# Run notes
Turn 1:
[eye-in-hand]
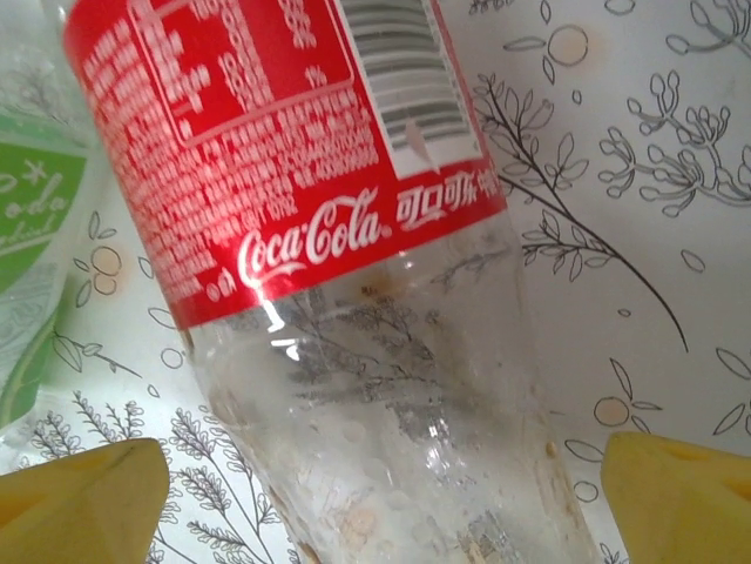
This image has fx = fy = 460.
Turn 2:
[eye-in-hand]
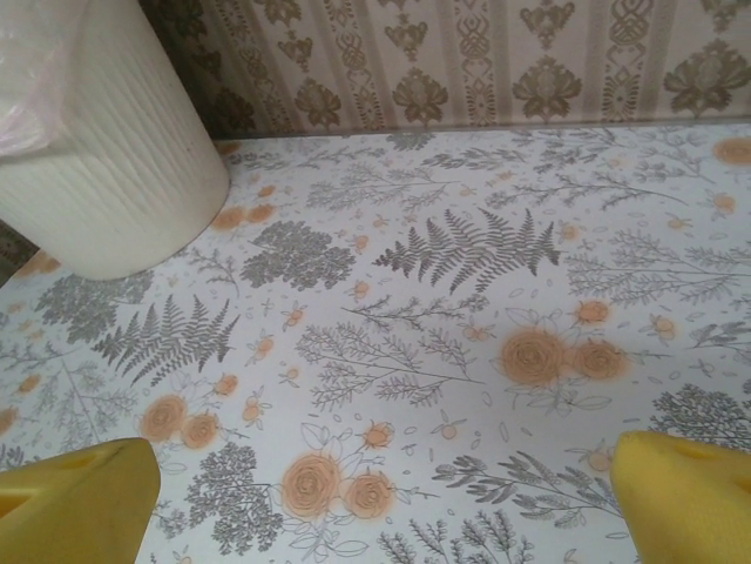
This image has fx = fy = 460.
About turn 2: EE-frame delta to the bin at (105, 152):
0.246 meters to the left / 0.003 meters up / 0.355 meters forward.
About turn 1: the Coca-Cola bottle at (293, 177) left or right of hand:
Left.
